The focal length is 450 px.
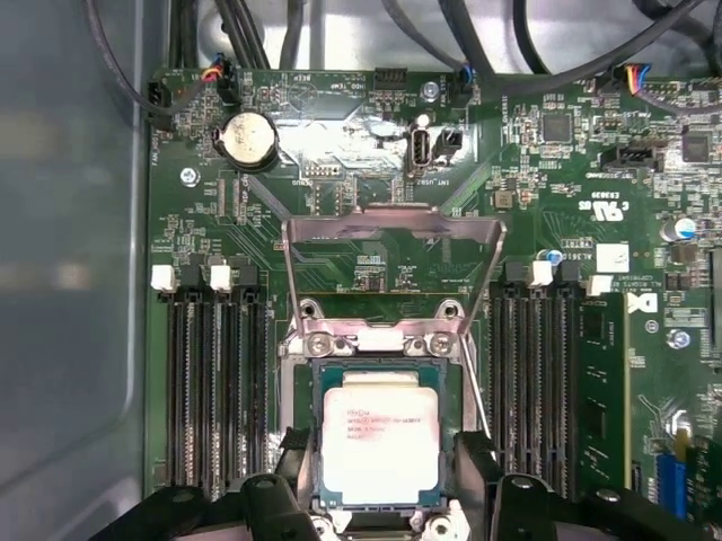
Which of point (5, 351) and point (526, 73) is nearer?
point (5, 351)

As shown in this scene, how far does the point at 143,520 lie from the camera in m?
0.090

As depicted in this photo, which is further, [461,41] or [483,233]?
[483,233]

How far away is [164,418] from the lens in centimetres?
17.2

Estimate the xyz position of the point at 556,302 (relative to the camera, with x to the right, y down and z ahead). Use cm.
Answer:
(7.7, 1.0, 17.5)

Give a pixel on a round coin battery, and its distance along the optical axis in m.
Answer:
(246, 142), 0.172 m

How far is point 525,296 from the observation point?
174mm

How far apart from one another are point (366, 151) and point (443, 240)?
0.157ft

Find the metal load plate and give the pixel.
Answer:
(389, 218)

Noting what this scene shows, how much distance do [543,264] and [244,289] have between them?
11.1 cm

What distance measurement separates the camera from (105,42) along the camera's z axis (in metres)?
0.138

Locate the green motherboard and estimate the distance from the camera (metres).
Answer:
(564,180), 0.182 metres

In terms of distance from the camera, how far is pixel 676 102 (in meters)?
0.185

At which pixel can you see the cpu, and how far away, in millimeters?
(379, 445), 168 millimeters

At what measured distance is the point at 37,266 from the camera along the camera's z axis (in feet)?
0.386

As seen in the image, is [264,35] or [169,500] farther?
[264,35]

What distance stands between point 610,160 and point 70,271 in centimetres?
19.6

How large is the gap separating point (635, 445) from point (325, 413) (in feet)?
0.417

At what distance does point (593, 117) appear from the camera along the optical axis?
184 mm

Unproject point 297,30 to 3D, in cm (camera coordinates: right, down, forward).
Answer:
(-2.8, -10.9, 19.6)

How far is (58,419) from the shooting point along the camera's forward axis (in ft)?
0.413
